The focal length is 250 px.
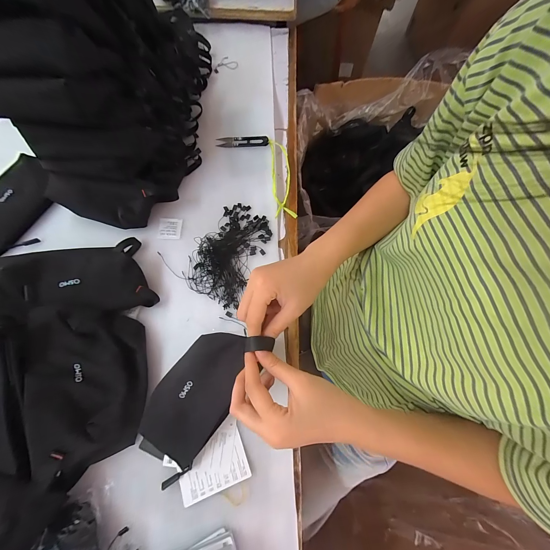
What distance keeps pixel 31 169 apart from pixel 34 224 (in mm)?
106

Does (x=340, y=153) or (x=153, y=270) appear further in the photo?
(x=340, y=153)

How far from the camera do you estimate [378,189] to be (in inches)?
14.19

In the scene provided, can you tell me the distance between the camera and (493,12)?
1.246m

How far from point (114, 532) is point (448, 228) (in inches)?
19.88

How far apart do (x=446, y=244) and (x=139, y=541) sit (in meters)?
0.483

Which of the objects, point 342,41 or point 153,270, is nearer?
point 153,270

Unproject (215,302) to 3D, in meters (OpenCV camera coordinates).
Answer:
(-0.096, 0.044, 0.402)

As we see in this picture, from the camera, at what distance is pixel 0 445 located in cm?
31.3

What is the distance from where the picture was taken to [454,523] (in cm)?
55.7

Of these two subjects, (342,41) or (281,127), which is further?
(342,41)

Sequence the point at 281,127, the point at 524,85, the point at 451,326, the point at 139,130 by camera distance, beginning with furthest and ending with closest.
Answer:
the point at 281,127, the point at 139,130, the point at 451,326, the point at 524,85

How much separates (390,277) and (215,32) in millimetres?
725

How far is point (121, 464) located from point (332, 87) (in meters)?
1.086

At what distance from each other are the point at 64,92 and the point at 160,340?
1.086ft

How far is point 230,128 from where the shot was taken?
0.531 metres

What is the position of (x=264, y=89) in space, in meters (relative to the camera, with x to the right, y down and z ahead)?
(-0.023, -0.424, 0.570)

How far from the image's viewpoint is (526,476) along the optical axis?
0.210m

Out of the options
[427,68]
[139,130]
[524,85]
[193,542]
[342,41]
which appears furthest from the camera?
[342,41]

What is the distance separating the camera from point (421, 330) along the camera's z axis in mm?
262

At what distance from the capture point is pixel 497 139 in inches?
7.22

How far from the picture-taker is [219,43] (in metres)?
0.603

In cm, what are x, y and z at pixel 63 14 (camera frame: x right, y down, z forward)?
(-22.1, -27.3, 26.1)
